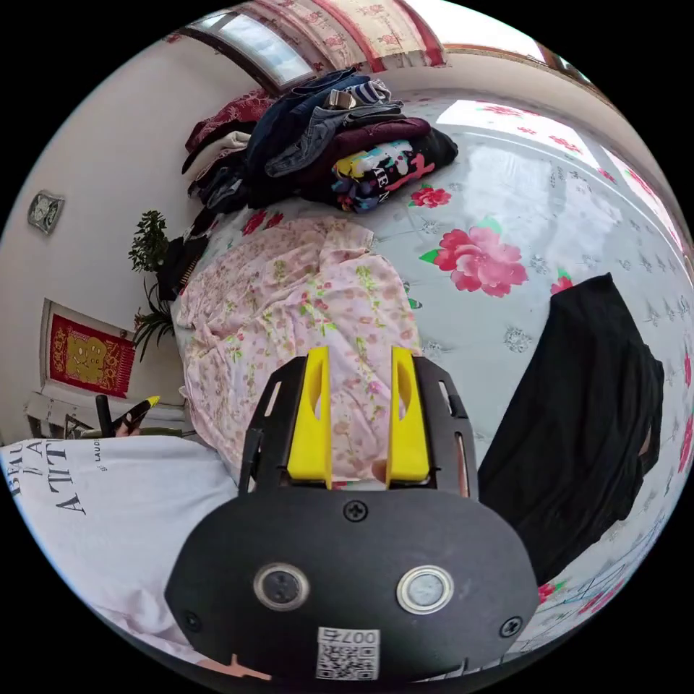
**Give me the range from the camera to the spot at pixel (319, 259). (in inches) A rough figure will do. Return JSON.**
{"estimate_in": 18}

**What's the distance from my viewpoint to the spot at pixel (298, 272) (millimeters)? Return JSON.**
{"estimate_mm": 470}

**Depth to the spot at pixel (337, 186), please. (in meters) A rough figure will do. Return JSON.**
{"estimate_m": 0.42}

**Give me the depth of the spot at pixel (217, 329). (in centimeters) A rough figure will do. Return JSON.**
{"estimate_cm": 58}

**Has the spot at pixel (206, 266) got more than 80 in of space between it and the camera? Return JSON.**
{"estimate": false}

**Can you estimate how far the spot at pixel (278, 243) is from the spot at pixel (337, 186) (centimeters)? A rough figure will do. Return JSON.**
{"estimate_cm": 27}

